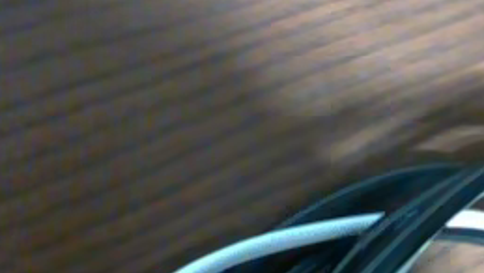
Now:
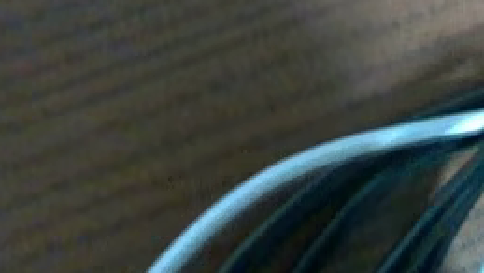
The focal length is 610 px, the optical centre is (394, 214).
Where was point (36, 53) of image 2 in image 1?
out of view
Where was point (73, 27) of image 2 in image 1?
out of view
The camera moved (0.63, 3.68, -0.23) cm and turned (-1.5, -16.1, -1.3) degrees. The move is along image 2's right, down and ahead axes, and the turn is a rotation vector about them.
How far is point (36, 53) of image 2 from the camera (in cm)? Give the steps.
In image 1: out of view, so can't triangulate
Depth: about 9.0 cm
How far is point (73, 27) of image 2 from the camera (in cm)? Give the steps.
In image 1: out of view, so can't triangulate
Depth: about 9.1 cm
